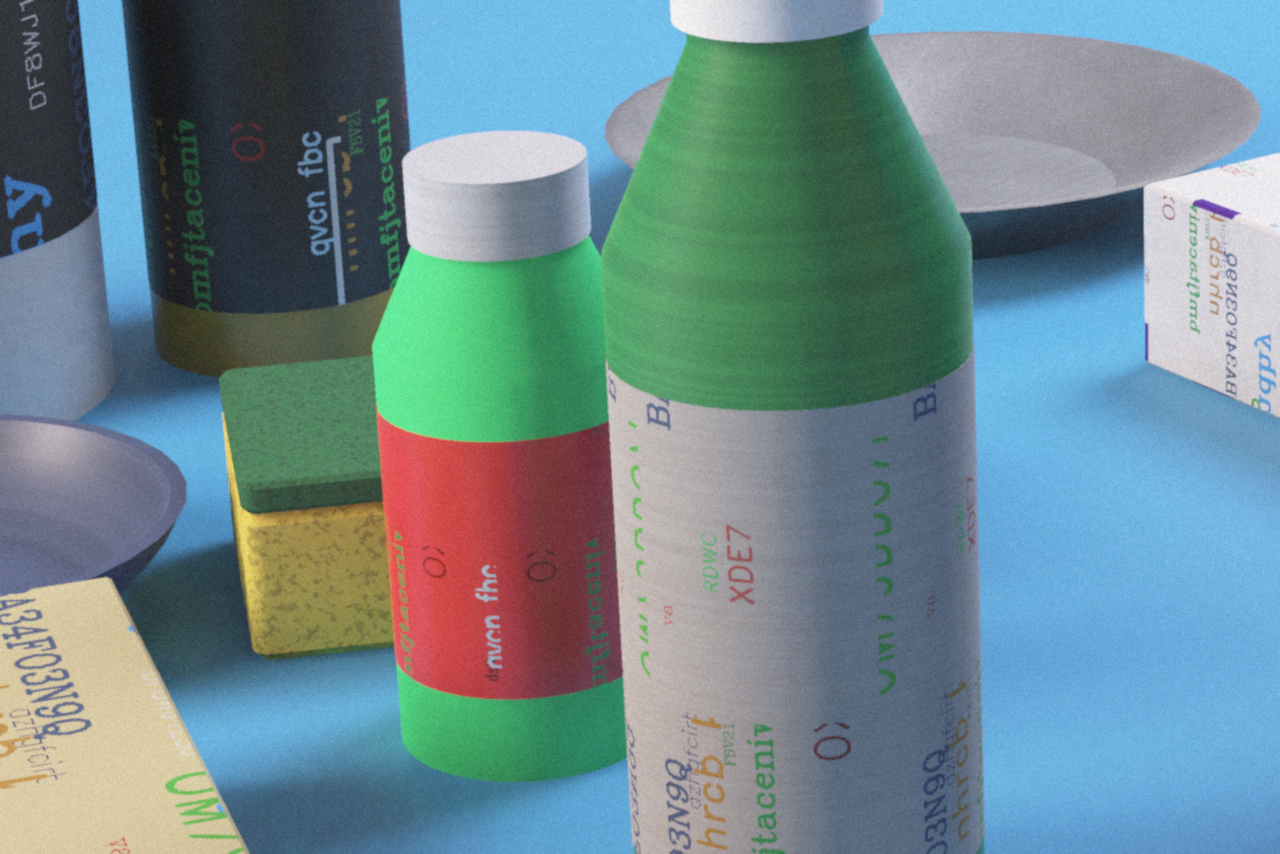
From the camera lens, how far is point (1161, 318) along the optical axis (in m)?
0.84

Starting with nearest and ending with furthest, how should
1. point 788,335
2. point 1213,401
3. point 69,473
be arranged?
point 788,335 → point 69,473 → point 1213,401

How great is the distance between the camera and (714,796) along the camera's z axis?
1.941ft

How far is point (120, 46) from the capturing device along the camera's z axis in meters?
1.14

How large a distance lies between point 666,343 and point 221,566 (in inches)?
8.69

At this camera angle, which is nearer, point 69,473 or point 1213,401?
point 69,473

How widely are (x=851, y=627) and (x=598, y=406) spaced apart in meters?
0.09

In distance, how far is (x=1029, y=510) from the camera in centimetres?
77.8

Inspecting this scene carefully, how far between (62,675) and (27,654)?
1.1 cm

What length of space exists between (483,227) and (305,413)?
10.9 centimetres

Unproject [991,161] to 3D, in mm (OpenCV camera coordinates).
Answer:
(85, -64, 981)

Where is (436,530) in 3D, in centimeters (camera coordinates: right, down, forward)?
(-3.3, 1.7, 66.3)

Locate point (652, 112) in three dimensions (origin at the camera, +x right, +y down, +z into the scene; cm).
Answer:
(0.3, -7.6, 98.3)

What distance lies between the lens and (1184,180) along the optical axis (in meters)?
0.84

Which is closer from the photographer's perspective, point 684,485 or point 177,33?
point 684,485

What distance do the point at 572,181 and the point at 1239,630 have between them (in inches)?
6.06

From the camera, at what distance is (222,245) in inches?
33.90

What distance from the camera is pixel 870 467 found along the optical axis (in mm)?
572

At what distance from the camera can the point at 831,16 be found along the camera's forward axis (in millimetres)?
561

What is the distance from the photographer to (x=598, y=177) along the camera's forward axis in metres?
1.00

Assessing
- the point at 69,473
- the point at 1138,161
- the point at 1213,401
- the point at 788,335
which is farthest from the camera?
the point at 1138,161
